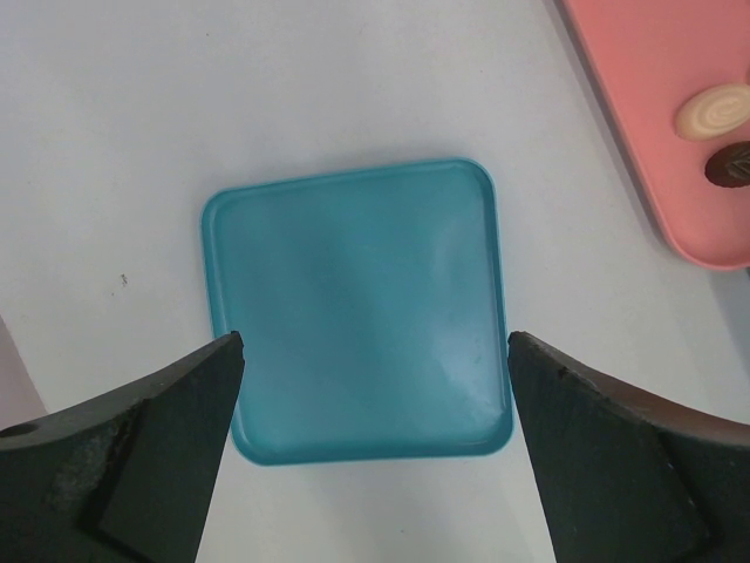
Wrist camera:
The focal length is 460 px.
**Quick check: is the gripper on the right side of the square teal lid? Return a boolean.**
True

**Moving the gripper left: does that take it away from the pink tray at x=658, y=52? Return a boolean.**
True

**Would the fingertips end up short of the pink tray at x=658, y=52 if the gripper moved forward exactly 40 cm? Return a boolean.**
False

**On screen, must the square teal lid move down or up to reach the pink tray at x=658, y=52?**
Up.

